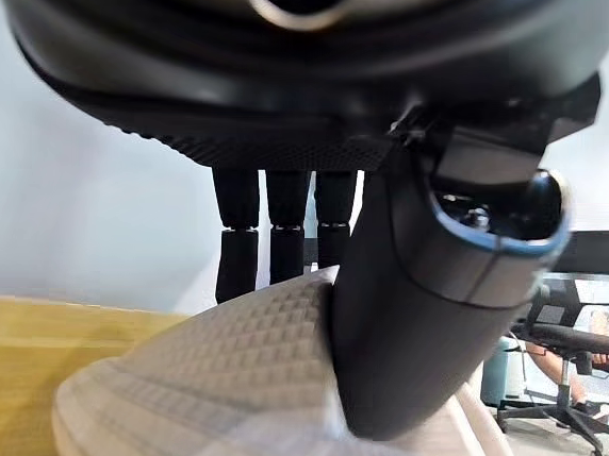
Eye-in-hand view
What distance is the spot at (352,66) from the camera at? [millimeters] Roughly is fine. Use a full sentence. The estimated depth of the spot at (352,66) from the camera is 47 mm.
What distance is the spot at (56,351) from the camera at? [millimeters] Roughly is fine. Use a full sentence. The estimated depth of the spot at (56,351) from the camera is 119 mm.
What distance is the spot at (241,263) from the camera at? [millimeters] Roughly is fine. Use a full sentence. The estimated depth of the spot at (241,263) from the camera is 151 mm.
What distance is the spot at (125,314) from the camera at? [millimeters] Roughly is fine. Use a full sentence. The estimated depth of the spot at (125,314) from the camera is 142 mm.
